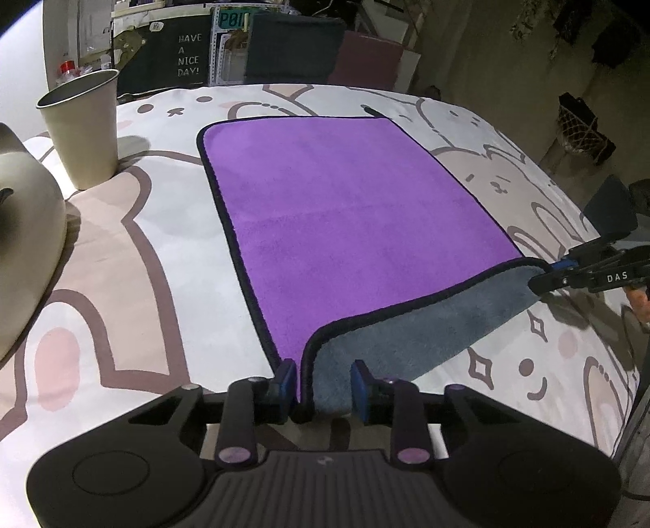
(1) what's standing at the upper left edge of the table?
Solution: It's a plain beige cup with an open top.
(2) Roughly how far is pixel [146, 448] from the cartoon-print tablecloth at pixel [122, 252] in the actual scene? Tell me briefly.
Solution: Roughly 187 millimetres in a straight line.
(3) depth from camera for the cartoon-print tablecloth at pixel [122, 252]
Tell me briefly.
Solution: Its depth is about 191 millimetres.
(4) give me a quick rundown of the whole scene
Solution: Two black grippers are handling a purple cloth with a black border and a grey underside, with one edge folded over. It's on a round table with a cartoon-print cover, next to a beige cup and a pale rounded object. Behind the table there's a dark sign and some other clutter, with more items on the floor at the upper right.
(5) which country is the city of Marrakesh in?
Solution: Morocco
(6) What depth would a depth sensor at the camera report for pixel [487, 509]? Tell me briefly.
Solution: Roughly 39 millimetres from the viewpoint.
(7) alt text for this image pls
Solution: A robot gripper holds the near edge of a cloth on a table while a second gripper holds its right corner.
(8) What's the distance to the purple towel at pixel [337, 219] from the camera position? Tell me briefly.
Solution: It's 249 millimetres away.
